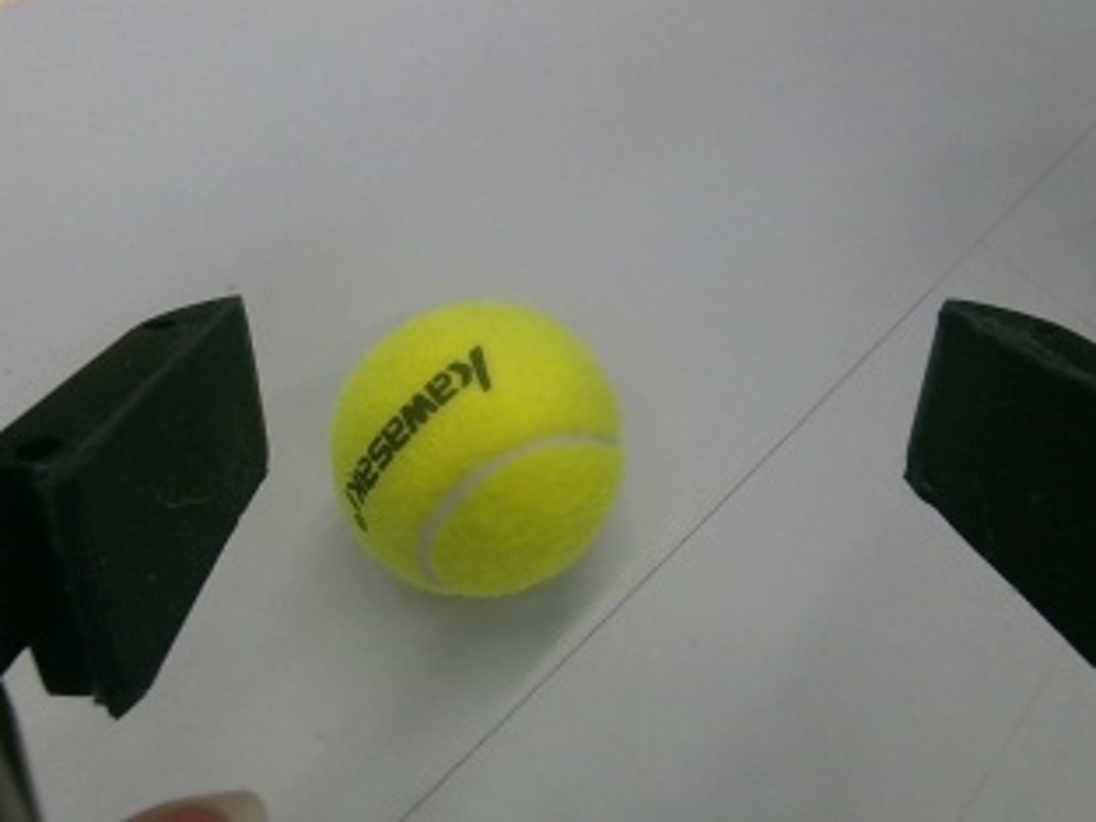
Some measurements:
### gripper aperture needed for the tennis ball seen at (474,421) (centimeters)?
6.0 cm

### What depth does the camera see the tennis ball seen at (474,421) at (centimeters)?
14.5 cm

